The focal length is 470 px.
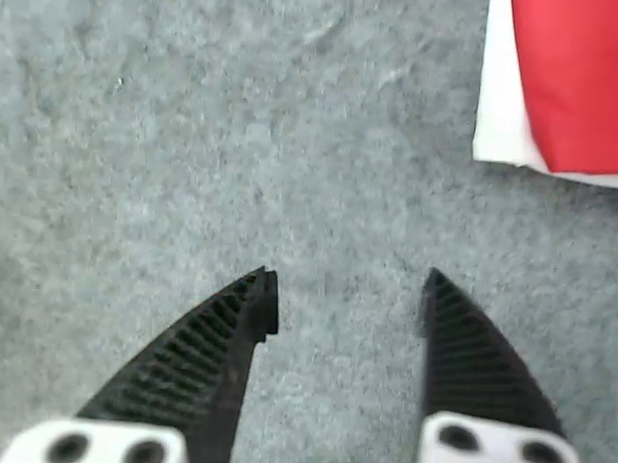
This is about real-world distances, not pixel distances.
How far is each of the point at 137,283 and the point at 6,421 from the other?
0.323 ft

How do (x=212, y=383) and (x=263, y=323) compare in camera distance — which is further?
(x=263, y=323)

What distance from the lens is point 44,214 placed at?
0.20 meters

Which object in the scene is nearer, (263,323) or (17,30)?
(263,323)

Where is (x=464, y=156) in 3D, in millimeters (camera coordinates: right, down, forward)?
(62, -30, 189)

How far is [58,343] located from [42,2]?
14.5cm

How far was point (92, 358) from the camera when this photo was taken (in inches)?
8.52

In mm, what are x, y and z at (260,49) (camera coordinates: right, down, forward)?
(-19, -71, 184)

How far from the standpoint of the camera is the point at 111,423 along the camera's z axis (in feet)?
0.26

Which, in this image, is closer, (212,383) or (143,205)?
(212,383)

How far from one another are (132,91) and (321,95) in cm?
7.6

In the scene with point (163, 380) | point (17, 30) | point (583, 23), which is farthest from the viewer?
point (17, 30)

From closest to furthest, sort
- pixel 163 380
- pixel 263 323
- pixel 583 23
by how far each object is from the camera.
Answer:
1. pixel 163 380
2. pixel 263 323
3. pixel 583 23

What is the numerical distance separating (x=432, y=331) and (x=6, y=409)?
21.6 centimetres

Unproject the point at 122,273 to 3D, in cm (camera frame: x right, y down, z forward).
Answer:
(-8.1, 1.8, 20.7)

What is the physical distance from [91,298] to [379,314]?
0.416 ft

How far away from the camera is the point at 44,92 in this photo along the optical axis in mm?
192

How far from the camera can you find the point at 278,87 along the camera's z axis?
0.613 ft

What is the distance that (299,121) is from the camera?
18.9cm

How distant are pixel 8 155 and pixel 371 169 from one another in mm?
152

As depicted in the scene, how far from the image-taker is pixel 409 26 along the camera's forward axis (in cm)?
18.0

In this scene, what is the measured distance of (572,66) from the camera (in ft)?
0.48

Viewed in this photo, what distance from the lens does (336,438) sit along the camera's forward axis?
0.714 ft
